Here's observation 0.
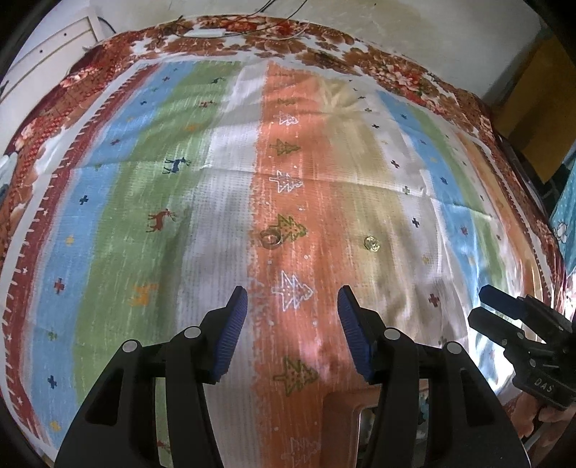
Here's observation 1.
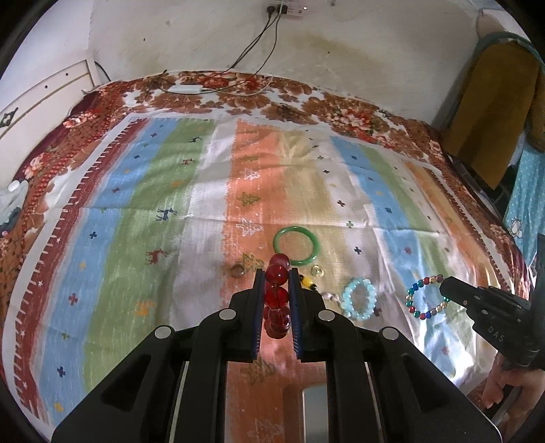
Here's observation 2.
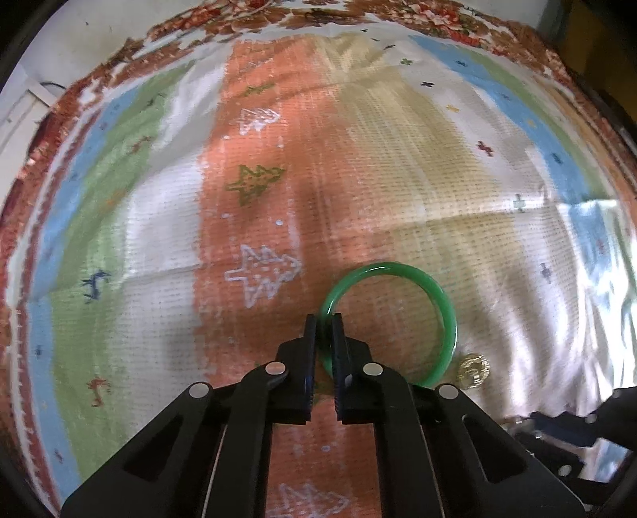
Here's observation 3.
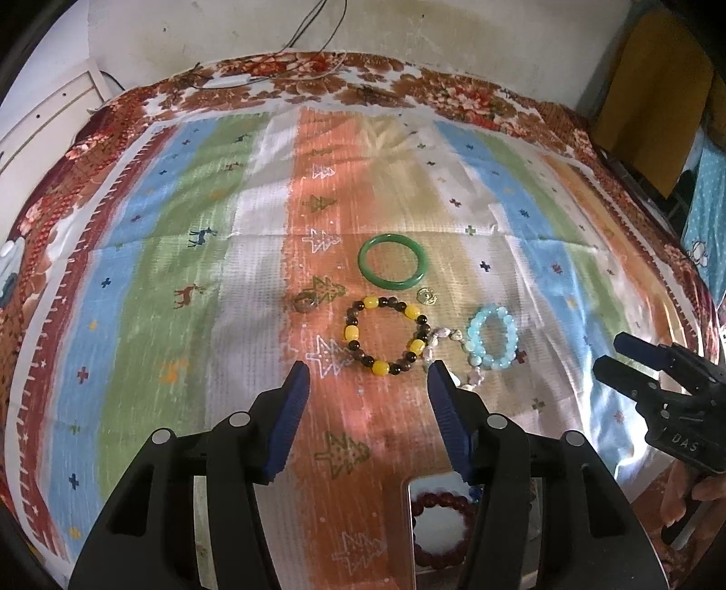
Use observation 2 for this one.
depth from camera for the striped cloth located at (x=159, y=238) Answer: That's 5.5 in.
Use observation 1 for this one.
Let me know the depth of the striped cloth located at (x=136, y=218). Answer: About 11.6 in.
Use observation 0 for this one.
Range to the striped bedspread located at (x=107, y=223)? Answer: Roughly 7.5 in from the viewpoint.
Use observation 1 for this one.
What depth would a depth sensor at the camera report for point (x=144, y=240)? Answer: 10.9 in.
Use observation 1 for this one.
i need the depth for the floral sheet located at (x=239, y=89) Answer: About 28.8 in.
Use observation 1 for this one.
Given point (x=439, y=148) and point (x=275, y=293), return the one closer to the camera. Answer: Point (x=275, y=293) is in front.
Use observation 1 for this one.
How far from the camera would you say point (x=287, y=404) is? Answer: About 7.1 in.
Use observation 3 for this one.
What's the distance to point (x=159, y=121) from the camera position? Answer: Close to 17.5 in.
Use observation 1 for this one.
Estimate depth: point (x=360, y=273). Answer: Approximately 12.9 in.
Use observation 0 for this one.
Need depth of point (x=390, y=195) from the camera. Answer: About 11.9 in.
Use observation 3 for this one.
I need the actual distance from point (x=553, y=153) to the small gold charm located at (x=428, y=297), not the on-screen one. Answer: It's about 32.9 in.
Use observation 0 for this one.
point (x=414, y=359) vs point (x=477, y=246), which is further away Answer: Probably point (x=477, y=246).
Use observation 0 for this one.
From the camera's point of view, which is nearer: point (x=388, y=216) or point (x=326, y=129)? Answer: Point (x=388, y=216) is in front.
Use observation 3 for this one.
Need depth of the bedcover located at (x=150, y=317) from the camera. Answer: Maybe 8.5 in.
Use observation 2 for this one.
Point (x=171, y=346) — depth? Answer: Estimated at 4.5 in.
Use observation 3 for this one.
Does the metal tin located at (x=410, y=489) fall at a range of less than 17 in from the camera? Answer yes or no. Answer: Yes
